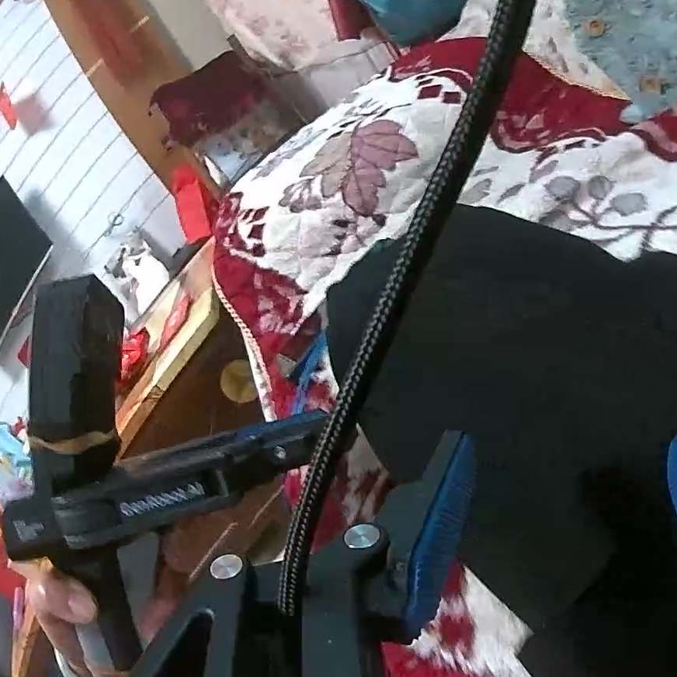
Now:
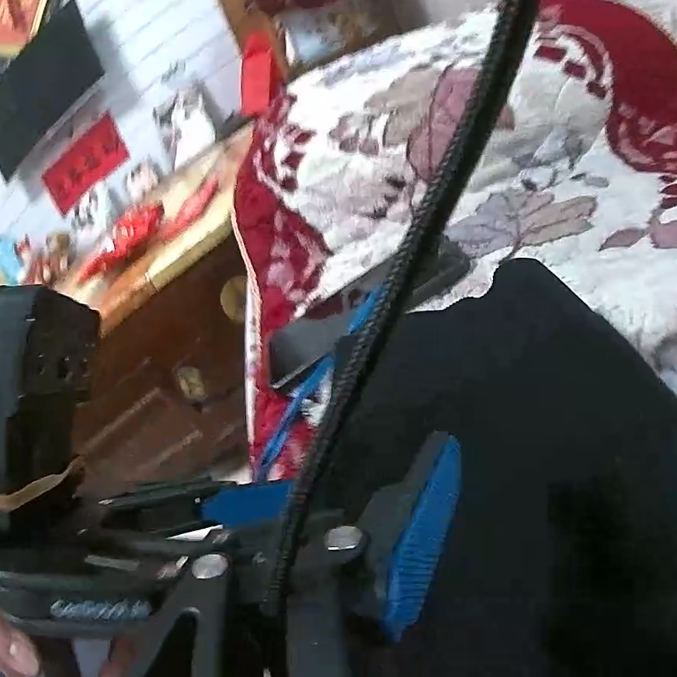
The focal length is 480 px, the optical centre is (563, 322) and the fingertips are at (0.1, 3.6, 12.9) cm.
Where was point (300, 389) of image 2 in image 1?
[306, 370]
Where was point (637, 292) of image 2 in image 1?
[515, 203]
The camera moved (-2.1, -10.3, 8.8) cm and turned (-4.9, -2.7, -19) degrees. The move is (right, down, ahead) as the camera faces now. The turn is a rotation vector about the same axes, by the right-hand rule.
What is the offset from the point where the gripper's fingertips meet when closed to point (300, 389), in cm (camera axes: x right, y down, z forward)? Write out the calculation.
Same point in image 1: (306, 370)
Lens distortion: too large to triangulate
Depth by eye ≈ 27.4 cm
Right of the camera ≈ -16.9 cm
Down from the camera ≈ 4.3 cm
From the fingertips = (right, down, depth) − fingertips = (-16.9, 4.3, 27.4) − (0.1, 3.6, 12.9) = (-17.0, 0.7, 14.5) cm
Would the fingertips close on that exact spot? no
